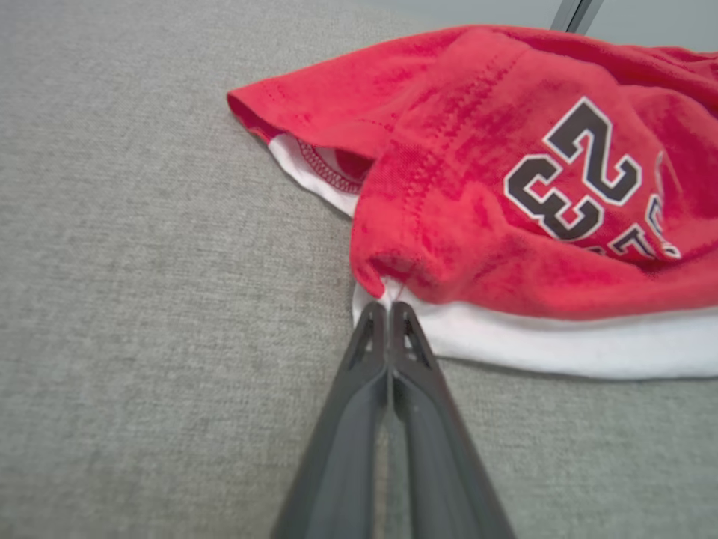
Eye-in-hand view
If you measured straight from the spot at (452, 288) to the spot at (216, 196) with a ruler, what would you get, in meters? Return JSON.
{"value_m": 0.084}
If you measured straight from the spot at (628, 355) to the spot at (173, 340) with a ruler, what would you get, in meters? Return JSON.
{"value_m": 0.132}
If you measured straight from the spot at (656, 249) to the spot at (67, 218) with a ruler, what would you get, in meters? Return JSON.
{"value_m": 0.184}
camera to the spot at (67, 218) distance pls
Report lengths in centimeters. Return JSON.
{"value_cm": 11.9}
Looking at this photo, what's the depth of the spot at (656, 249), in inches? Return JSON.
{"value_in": 4.3}
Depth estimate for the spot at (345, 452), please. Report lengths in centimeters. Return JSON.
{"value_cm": 6.0}
